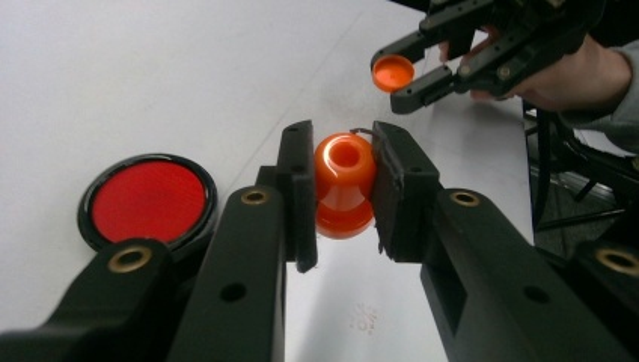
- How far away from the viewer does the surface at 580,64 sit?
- 219 mm
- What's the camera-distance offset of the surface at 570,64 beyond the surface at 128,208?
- 46 mm
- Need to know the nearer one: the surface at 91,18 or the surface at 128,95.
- the surface at 128,95
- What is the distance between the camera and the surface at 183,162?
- 193 mm
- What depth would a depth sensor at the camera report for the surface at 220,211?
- 192 mm
